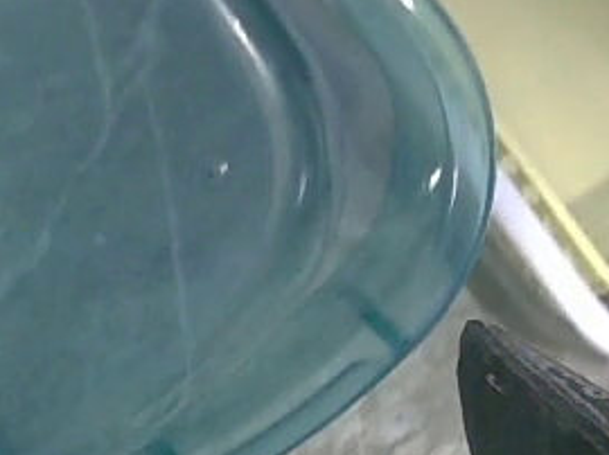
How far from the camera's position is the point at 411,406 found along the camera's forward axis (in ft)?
1.344

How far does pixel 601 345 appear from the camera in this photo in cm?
32.4

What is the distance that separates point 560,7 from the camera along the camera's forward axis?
49.4 centimetres

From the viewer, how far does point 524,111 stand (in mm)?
466

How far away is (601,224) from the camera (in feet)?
1.477
